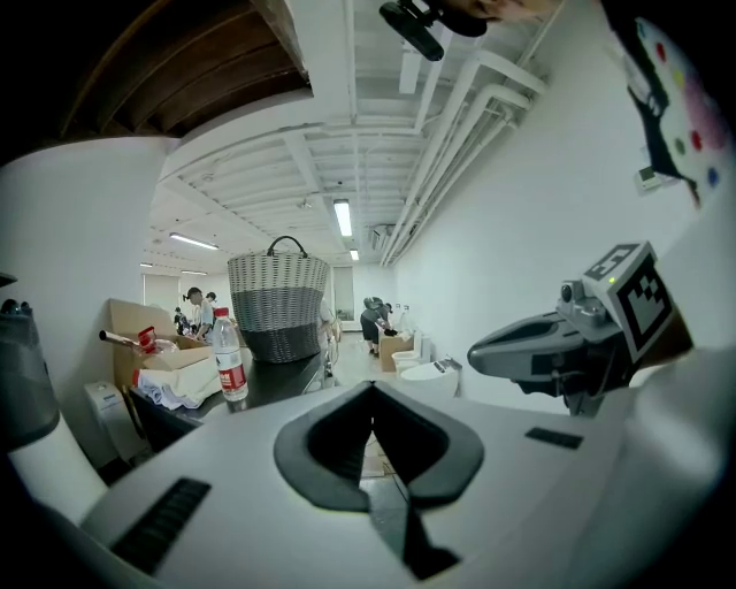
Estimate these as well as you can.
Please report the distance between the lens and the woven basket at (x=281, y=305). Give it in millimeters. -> 584
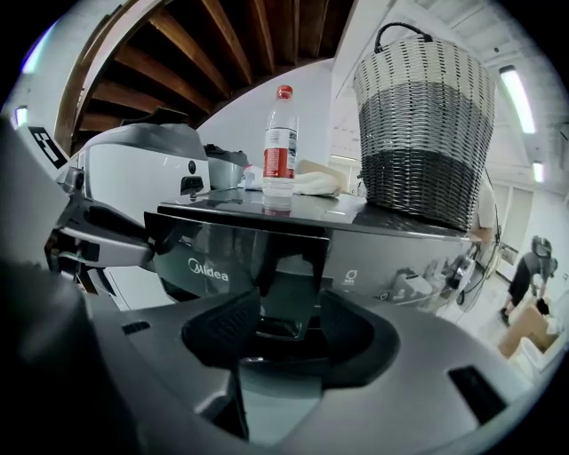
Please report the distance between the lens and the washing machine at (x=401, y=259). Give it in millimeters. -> 118
